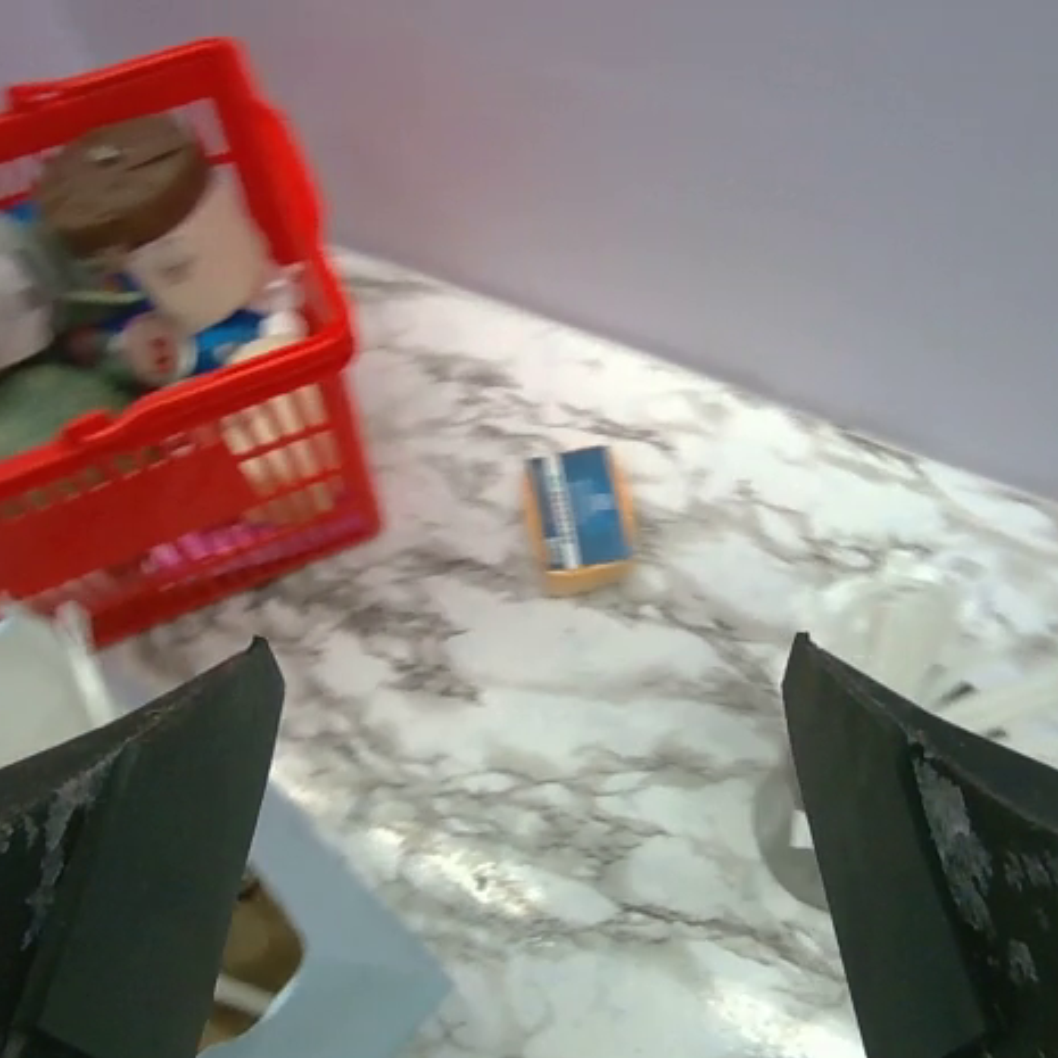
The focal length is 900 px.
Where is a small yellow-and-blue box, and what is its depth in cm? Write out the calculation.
Pixel: (576, 499)
Edge pixels: (530, 530), (631, 510)
Span in pixels = √((631 - 530)² + (530 - 510)²) = 103 px
True span ≈ 7.4 cm
Distance = focal length · true span / span in pixels = 900 · 7.4 / 103 = 64.7 cm
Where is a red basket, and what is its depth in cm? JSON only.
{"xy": [228, 478], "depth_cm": 54.2}
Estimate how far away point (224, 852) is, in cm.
12.4
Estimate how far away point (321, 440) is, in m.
0.56
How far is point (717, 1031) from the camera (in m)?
0.51
